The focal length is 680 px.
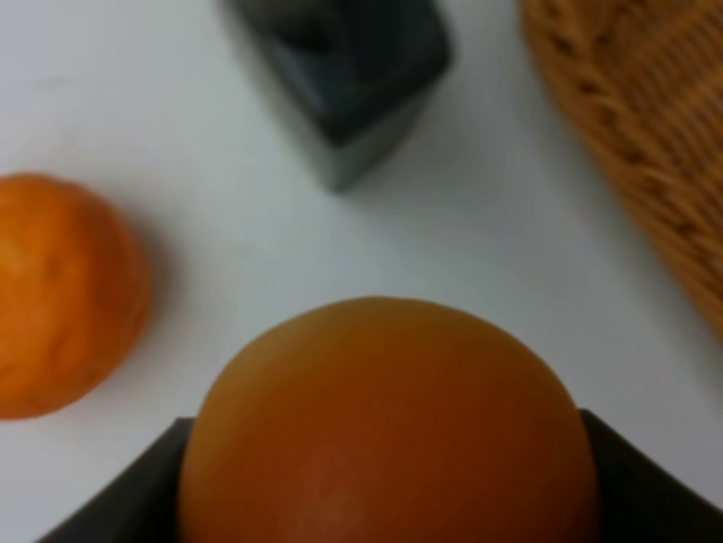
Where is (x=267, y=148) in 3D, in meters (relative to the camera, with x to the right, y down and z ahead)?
(-0.033, -0.046, 0.243)

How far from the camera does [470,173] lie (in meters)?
0.248

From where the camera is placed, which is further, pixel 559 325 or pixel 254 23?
pixel 559 325

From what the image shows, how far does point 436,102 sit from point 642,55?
0.230 ft

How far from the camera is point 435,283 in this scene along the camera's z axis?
0.812ft

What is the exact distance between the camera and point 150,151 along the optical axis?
0.241m

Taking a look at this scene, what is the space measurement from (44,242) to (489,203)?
5.81 inches

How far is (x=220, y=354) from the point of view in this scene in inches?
9.58

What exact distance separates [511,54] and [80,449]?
203 mm

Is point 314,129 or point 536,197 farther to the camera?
point 536,197

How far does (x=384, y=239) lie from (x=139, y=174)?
0.090 m

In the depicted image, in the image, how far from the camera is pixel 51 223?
18.4 cm

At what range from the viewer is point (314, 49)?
14.5 centimetres

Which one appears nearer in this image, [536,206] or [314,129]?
[314,129]

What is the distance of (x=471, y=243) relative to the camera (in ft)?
0.814

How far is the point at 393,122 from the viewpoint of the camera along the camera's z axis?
0.167 metres

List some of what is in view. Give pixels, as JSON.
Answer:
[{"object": "fruit", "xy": [390, 419]}]

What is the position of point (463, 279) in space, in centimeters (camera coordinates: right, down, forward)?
(3.8, 0.1, 24.8)
